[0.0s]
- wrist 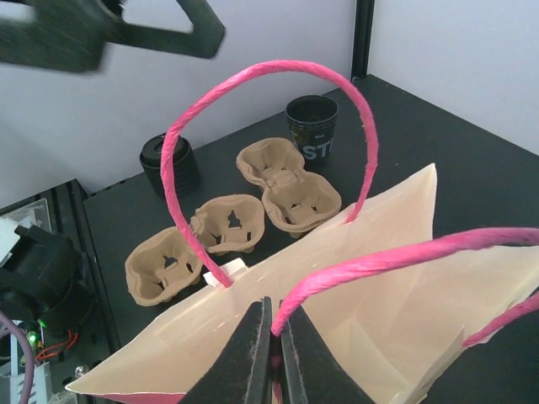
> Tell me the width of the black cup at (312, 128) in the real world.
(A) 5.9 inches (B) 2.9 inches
(B) 2.9 inches
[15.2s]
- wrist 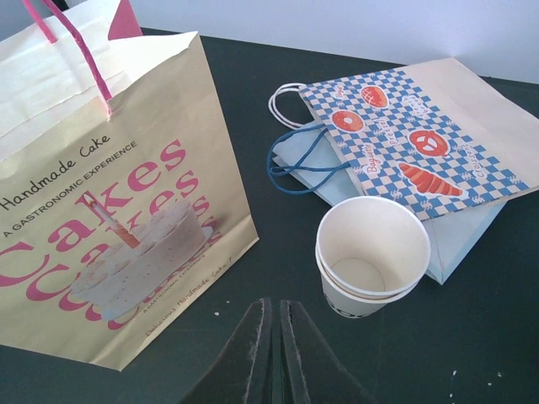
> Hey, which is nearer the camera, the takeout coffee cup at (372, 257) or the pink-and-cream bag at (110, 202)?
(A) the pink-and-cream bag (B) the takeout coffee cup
(A) the pink-and-cream bag
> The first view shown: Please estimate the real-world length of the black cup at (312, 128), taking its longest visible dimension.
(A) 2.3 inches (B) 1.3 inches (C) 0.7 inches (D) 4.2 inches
(D) 4.2 inches
